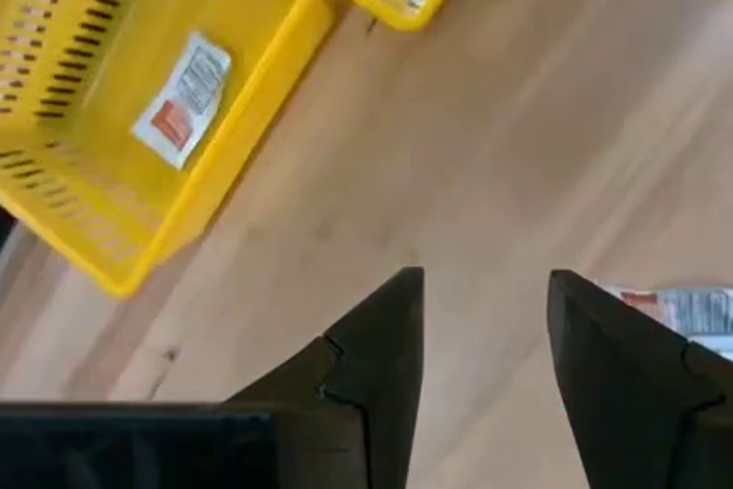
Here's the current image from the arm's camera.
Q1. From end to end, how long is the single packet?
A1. close to 5.9 centimetres

